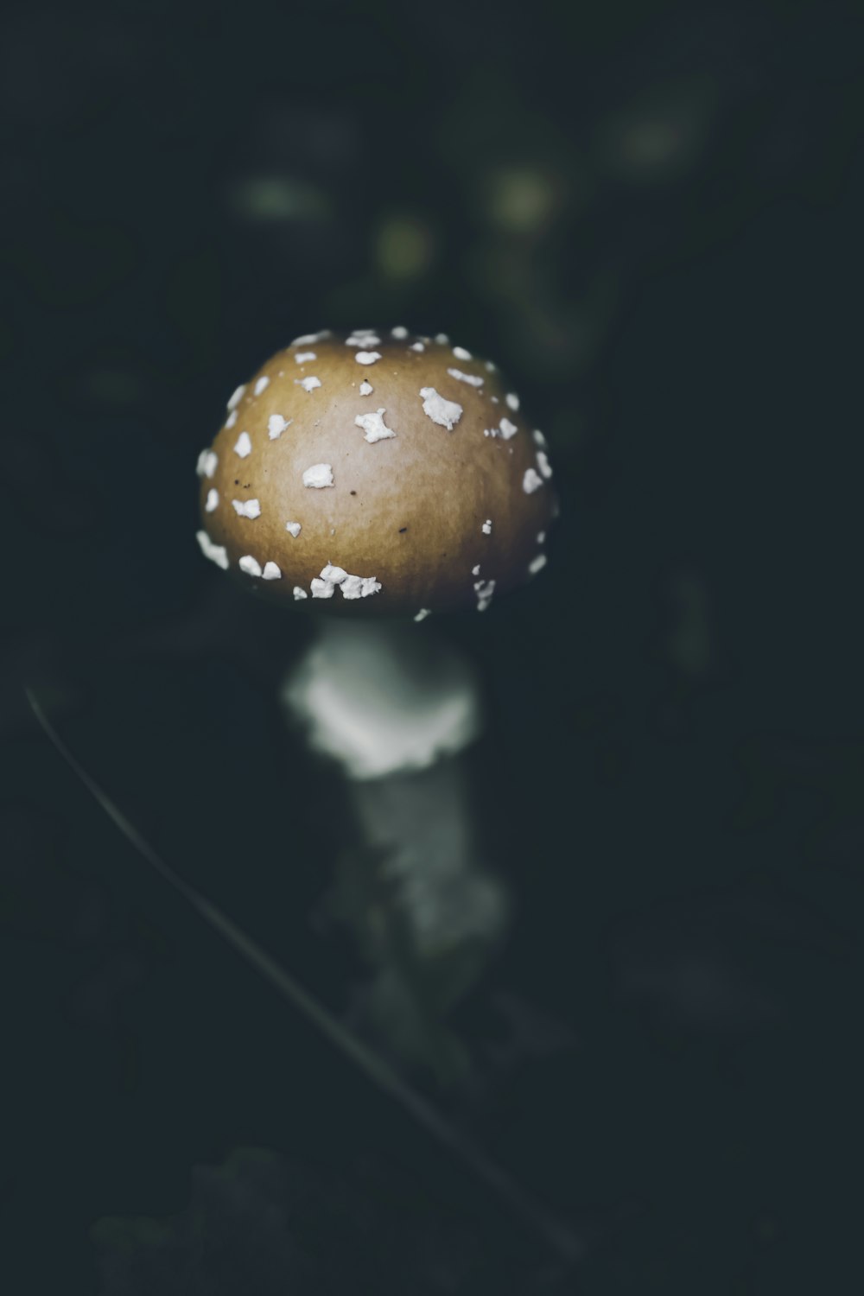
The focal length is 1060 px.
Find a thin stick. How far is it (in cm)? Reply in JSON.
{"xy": [332, 1026], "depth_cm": 15.9}
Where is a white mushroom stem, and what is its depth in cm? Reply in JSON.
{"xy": [406, 793], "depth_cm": 17.2}
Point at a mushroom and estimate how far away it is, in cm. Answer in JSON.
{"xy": [406, 551], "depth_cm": 13.4}
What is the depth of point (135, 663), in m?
0.168
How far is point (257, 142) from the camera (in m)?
0.141
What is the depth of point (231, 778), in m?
0.172
